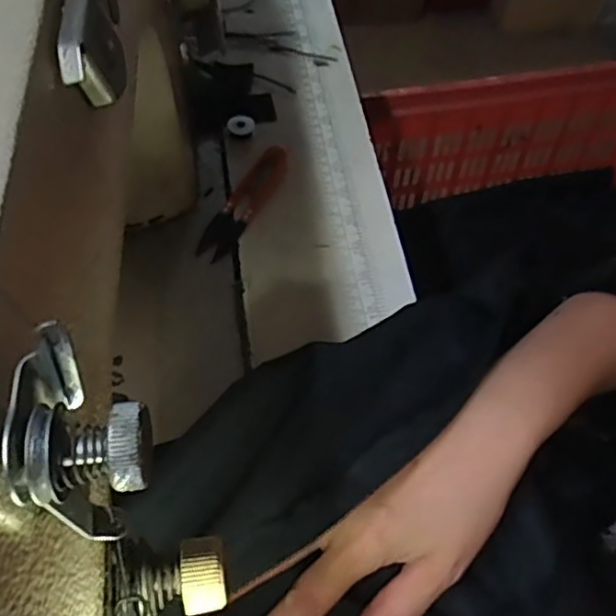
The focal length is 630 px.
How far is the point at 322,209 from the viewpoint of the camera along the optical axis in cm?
43.8

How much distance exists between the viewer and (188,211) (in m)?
0.430

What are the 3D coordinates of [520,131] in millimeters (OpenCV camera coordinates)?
(311, -258, 914)

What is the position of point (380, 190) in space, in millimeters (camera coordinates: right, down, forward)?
(52, -84, 448)

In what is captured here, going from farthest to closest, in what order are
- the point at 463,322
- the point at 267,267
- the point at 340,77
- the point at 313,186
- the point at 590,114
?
the point at 590,114 → the point at 340,77 → the point at 313,186 → the point at 267,267 → the point at 463,322

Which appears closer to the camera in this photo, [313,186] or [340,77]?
[313,186]

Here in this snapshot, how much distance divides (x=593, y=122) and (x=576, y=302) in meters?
0.672

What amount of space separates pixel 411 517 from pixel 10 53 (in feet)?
0.766

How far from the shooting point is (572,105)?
0.879 metres

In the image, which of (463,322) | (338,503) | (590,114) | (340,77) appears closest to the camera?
(338,503)

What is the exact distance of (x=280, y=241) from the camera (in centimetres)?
41.8

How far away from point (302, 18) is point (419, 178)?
1.483 ft

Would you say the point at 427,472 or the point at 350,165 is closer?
the point at 427,472

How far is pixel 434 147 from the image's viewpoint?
0.908 metres

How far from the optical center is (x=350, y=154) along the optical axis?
0.462m

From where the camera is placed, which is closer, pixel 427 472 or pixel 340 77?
pixel 427 472

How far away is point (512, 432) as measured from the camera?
28.2 cm

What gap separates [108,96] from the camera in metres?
0.175

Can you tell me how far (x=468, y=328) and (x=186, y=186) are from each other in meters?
0.208

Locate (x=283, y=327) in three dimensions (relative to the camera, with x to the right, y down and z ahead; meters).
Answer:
(-0.015, 0.012, 0.386)

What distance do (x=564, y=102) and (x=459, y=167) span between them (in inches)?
6.54

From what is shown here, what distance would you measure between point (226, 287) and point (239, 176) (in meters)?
0.091

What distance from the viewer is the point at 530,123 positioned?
0.906 m
